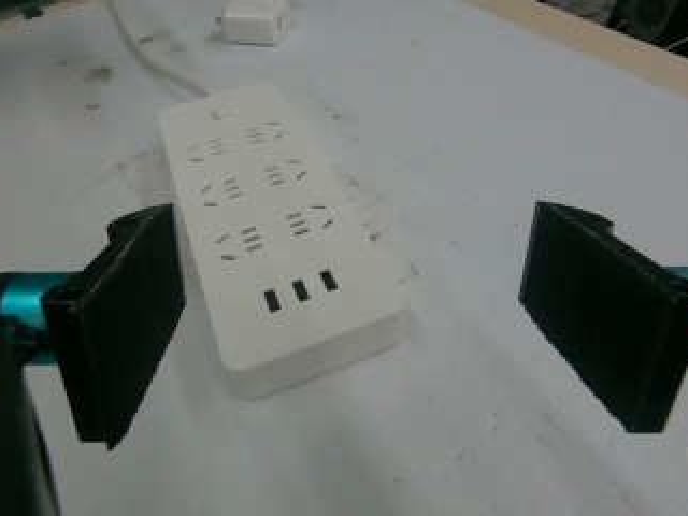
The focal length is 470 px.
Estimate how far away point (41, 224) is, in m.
0.305
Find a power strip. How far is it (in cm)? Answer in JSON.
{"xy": [302, 289], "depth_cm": 21.7}
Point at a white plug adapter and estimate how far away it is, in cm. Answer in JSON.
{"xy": [261, 26], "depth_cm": 42.0}
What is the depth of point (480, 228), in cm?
27.0
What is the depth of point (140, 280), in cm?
9.4
